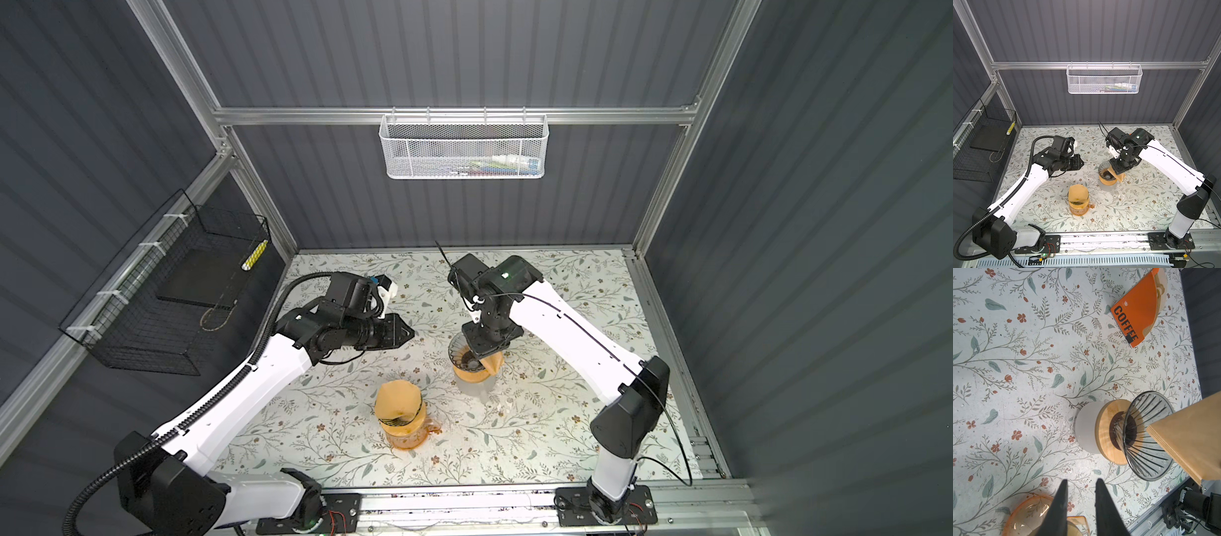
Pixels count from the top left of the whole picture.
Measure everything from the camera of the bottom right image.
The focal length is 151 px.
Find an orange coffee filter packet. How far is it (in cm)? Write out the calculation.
Location: (1136, 314)
Edge pixels: (1130, 290), (1156, 318)
Apparent size = √((1156 − 1130)² + (318 − 290)²) = 38 px
True size ≈ 8.1 cm
Distance = focal length × true size ÷ apparent size = 151 × 8.1 ÷ 38 = 32.2 cm
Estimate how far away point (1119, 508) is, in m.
0.355
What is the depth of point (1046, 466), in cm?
28.3
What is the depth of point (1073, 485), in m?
0.305
